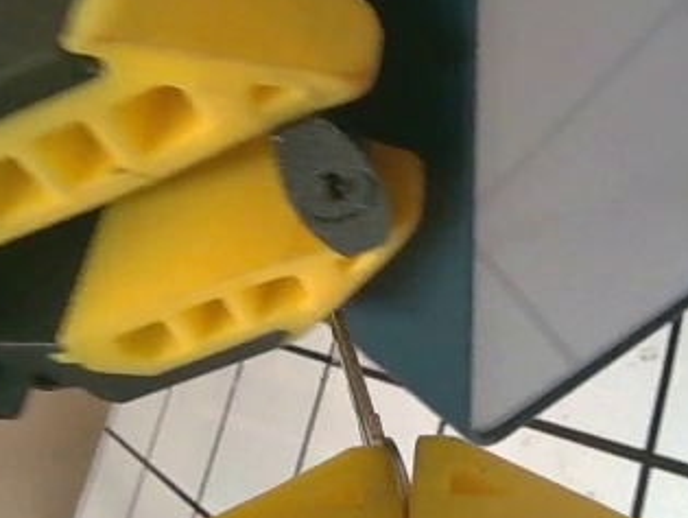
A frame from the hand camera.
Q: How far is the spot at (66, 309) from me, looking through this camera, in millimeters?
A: Depth: 144 millimeters.
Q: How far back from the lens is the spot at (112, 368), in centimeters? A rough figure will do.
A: Roughly 15 centimeters.
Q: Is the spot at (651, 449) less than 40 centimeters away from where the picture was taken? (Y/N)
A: Y.
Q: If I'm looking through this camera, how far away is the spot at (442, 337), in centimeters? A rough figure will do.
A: Somewhere near 17 centimeters.
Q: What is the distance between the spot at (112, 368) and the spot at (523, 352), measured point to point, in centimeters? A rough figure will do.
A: Straight line: 8 centimeters.
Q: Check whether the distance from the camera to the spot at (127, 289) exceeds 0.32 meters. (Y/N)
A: N.
